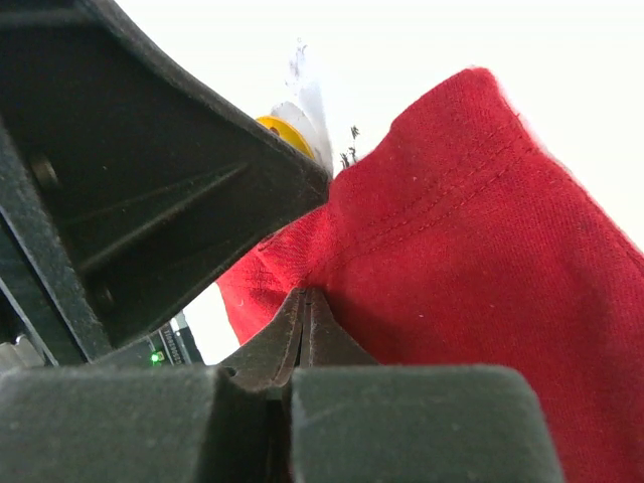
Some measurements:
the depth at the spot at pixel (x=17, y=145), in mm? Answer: 67 mm.
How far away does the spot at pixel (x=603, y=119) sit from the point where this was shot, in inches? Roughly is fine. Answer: 3 in.
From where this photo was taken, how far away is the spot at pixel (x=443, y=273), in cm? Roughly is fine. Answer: 10 cm.
